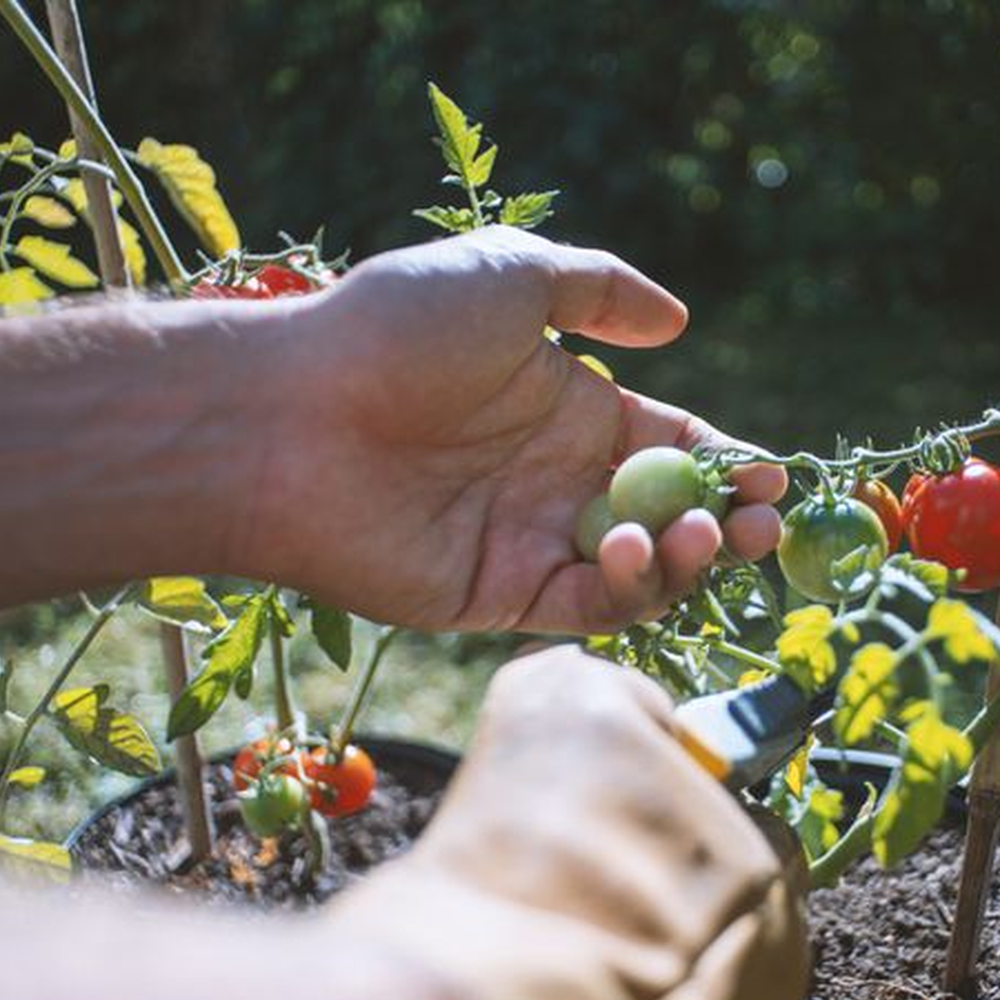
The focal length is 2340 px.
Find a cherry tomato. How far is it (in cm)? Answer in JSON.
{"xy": [972, 523], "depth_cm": 76.5}
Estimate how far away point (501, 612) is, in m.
0.864
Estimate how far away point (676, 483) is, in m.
0.787
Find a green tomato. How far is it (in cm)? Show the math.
Position in the image: (827, 543)
Endpoints: (790, 581), (863, 505)
Apparent size = √((863 − 790)² + (581 − 505)²) = 105 px
Real size ≈ 3.4 cm
Depth = focal length × real size / apparent size = 2340 × 3.4 / 105 = 75.8 cm
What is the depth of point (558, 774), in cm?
62.8
